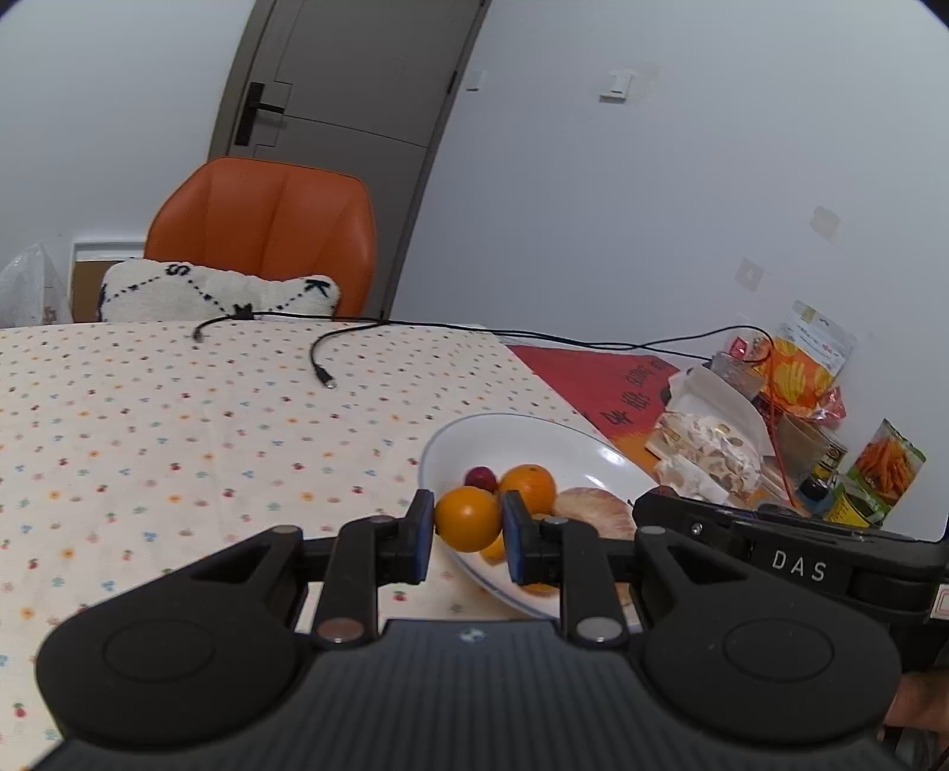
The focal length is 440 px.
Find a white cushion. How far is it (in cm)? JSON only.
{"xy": [140, 290], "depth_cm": 59.1}
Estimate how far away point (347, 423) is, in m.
0.346
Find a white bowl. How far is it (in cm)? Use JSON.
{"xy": [496, 440], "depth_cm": 34.6}
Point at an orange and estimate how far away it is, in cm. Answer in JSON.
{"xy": [466, 512], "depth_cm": 14.0}
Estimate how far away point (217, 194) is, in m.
0.701
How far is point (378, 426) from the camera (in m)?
0.355
